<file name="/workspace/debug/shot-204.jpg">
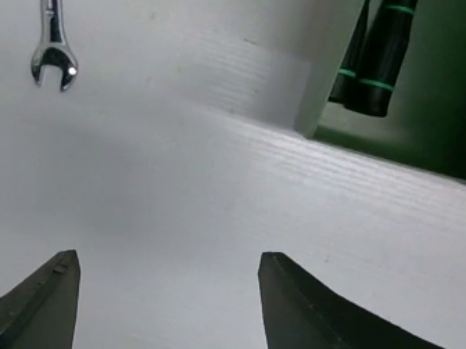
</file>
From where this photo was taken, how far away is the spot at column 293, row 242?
Somewhere near 35.6 cm.
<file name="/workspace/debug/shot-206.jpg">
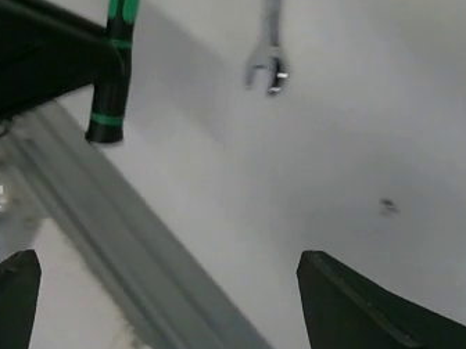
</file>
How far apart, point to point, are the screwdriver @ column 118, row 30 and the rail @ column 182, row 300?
21.8 cm or so.
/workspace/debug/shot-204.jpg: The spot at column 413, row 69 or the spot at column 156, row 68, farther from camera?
The spot at column 156, row 68 is farther.
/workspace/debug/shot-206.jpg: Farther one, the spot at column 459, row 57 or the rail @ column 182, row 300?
It's the rail @ column 182, row 300.
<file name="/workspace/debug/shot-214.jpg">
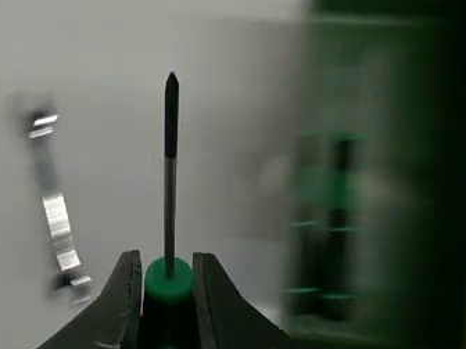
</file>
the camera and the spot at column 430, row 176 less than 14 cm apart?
No
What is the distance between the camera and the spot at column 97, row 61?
37.8 cm from the camera.
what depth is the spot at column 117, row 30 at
About 37.8 cm.
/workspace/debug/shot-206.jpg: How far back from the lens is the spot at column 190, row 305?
38.0 cm or so.
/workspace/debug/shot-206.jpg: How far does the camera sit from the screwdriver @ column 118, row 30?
Maybe 22.6 cm.
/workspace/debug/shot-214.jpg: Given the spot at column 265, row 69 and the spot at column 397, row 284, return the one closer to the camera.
I'd say the spot at column 397, row 284.
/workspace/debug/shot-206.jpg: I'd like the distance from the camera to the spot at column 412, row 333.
The camera is 9.2 cm from the spot at column 412, row 333.
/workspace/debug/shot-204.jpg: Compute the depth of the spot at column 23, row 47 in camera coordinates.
The camera is 33.0 cm from the spot at column 23, row 47.
